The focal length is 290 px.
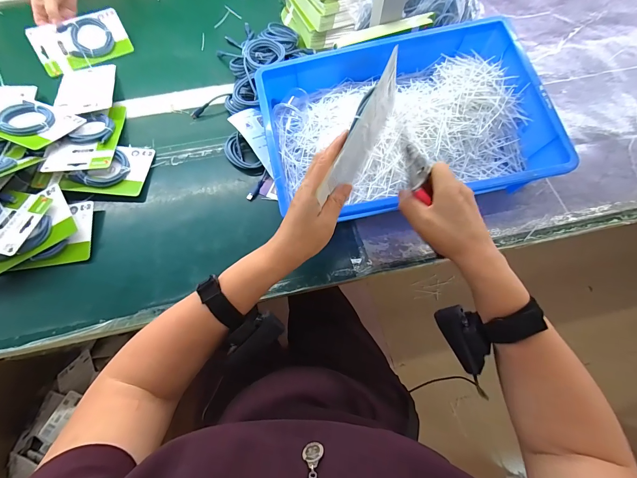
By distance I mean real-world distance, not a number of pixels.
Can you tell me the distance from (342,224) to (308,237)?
183mm

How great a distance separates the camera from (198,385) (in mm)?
492

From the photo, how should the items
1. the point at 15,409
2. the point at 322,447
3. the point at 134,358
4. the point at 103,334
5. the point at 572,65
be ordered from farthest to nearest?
the point at 15,409, the point at 572,65, the point at 103,334, the point at 134,358, the point at 322,447

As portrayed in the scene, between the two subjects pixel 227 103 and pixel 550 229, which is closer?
pixel 550 229

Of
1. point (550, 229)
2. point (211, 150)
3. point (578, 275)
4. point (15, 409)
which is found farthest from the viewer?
point (578, 275)

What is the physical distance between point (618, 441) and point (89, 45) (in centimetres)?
103.4

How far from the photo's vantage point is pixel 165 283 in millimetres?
443

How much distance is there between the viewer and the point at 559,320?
5.477ft

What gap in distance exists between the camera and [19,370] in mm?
750

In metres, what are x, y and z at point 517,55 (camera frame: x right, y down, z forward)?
(0.321, -0.298, 0.480)

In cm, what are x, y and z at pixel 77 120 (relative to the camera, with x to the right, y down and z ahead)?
(-43.7, -21.5, 52.1)

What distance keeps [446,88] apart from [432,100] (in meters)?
0.04

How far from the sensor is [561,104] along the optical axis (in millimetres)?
563

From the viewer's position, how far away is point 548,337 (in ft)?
0.99

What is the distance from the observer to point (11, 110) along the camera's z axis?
19.30 inches

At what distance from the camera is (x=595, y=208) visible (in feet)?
1.57

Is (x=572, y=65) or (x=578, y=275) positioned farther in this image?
(x=578, y=275)

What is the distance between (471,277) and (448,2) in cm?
51.0

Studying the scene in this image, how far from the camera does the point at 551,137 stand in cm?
44.8

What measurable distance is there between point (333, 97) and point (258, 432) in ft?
1.67

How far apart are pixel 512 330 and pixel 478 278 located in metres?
0.06

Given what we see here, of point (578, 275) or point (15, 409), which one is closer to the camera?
point (15, 409)

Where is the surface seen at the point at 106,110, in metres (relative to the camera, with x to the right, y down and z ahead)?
(-0.404, -0.245, 0.548)
